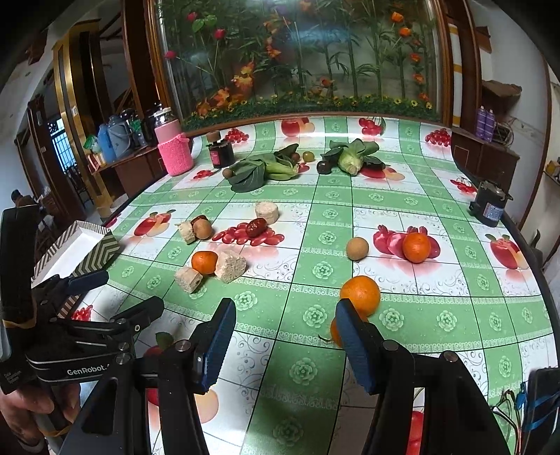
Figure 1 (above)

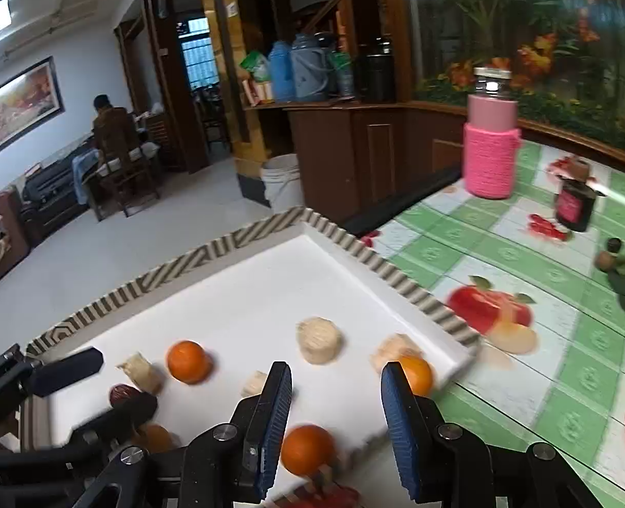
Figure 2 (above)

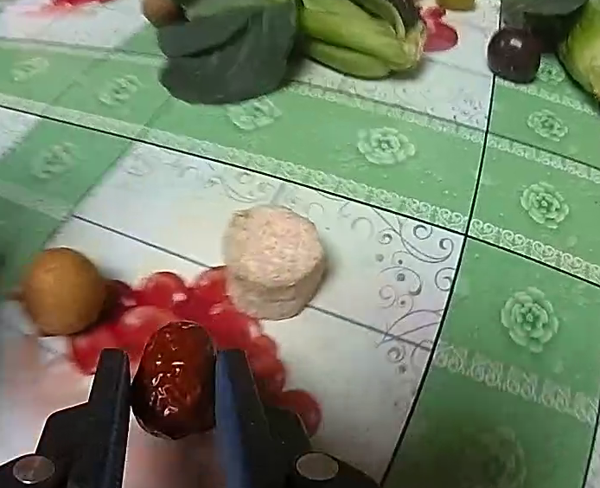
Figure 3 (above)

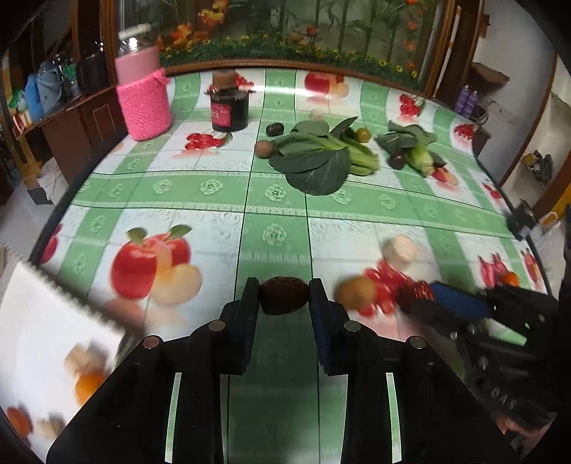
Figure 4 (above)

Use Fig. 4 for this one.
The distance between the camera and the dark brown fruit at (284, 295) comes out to 4 inches.
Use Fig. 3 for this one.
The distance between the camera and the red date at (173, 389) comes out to 5 inches.
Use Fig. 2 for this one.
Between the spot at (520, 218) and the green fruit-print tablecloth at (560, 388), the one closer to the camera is the green fruit-print tablecloth at (560, 388).
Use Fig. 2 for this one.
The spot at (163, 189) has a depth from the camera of 125 inches.
